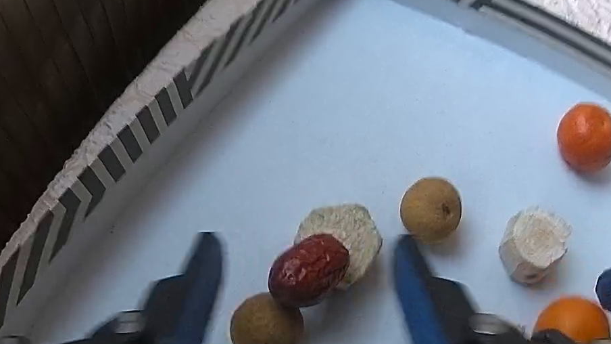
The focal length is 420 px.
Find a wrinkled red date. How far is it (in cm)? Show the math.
Pixel: (309, 270)
Endpoints: (287, 249), (328, 291)
Span in pixels = sqrt((328 - 287)**2 + (291 - 249)**2) = 59 px
True span ~ 1.8 cm
Depth = focal length * true span / span in pixels = 420 * 1.8 / 59 = 12.8 cm
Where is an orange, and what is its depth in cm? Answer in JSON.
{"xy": [587, 129], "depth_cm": 16.2}
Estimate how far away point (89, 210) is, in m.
0.14
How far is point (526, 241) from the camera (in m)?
0.14
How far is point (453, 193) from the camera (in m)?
0.15
